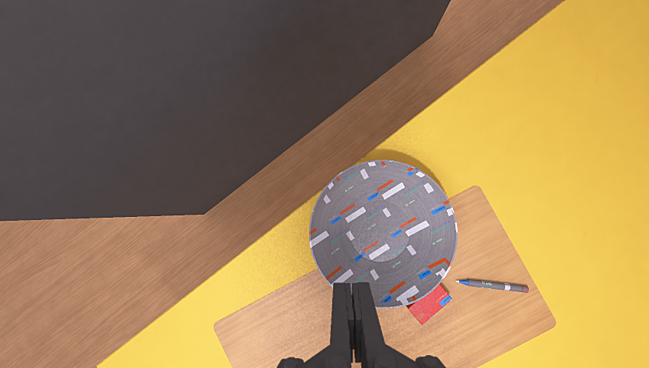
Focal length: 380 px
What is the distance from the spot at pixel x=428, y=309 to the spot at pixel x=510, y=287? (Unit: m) 0.124
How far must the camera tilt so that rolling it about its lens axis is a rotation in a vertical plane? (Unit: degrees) 85
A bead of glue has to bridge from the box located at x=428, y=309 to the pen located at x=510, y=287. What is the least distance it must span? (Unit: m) 0.022
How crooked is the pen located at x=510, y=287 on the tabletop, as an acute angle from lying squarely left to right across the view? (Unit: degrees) 6
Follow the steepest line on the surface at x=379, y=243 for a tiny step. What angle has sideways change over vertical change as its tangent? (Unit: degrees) 90
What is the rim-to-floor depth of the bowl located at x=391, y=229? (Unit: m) 0.045
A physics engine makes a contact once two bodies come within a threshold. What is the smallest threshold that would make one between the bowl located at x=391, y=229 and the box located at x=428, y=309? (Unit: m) 0.023
